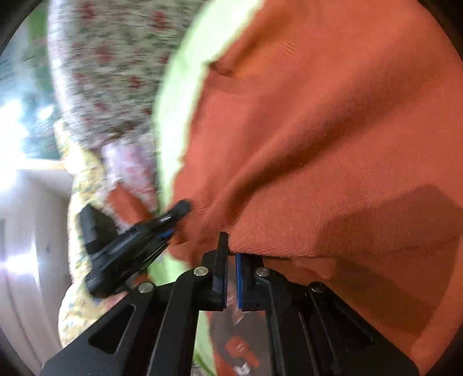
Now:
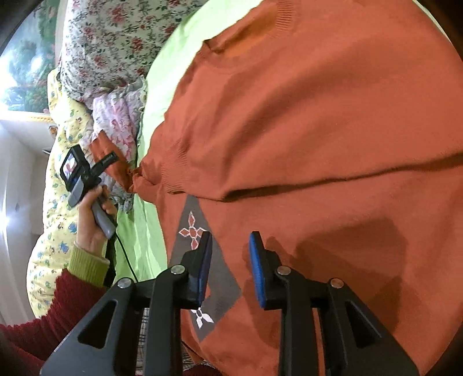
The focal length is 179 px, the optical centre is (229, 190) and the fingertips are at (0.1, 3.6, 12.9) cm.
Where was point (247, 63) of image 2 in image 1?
[271, 81]
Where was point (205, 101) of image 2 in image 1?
[227, 137]
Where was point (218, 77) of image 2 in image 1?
[236, 106]
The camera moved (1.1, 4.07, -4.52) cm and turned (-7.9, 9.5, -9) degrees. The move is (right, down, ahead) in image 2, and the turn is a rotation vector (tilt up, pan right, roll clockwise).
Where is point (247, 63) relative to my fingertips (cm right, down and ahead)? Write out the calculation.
Same point in image 1: (271, 81)
Lens distortion: too large to triangulate
Estimated depth ≈ 17.4 cm
Right of the camera ≈ 2.3 cm
Down from the camera ≈ -15.4 cm
Offset = (right, down, depth) - fingertips = (2.3, -15.4, 17.4) - (0.1, 3.6, 12.9) = (2.2, -19.0, 4.5) cm
If I closed now, would that point be between the fingertips? no
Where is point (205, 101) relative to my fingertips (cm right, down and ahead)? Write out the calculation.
Same point in image 1: (227, 137)
Lens distortion: small
Without the rotation = (227, 137) rotated by (7.9, -9.5, 9) degrees = (207, 106)
Parallax in y = 106 - 101 = 5 px, too small to triangulate
Estimated depth ≈ 22.3 cm
Right of the camera ≈ -3.2 cm
Down from the camera ≈ -12.4 cm
Offset = (right, down, depth) - fingertips = (-3.2, -12.4, 22.3) - (0.1, 3.6, 12.9) = (-3.3, -16.0, 9.4) cm
If I closed now, would that point be between the fingertips? no
